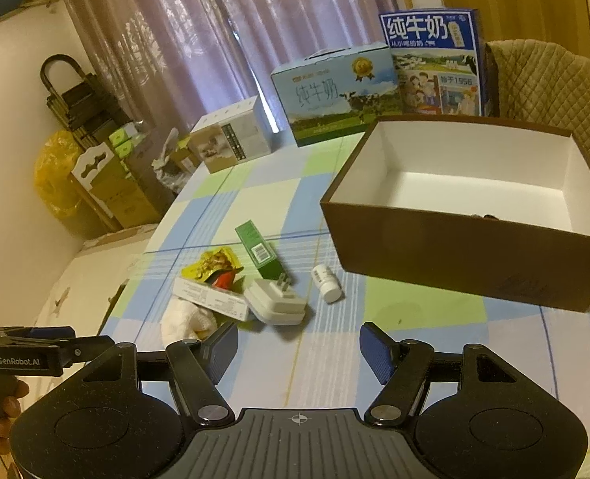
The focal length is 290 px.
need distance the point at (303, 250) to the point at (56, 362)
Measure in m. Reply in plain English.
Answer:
Somewhere around 0.367m.
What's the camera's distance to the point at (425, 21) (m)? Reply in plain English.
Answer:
Roughly 0.455m from the viewpoint.
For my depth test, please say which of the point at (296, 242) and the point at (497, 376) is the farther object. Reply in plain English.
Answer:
That's the point at (296, 242).
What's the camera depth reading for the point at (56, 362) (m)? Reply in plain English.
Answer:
0.131m from the camera.
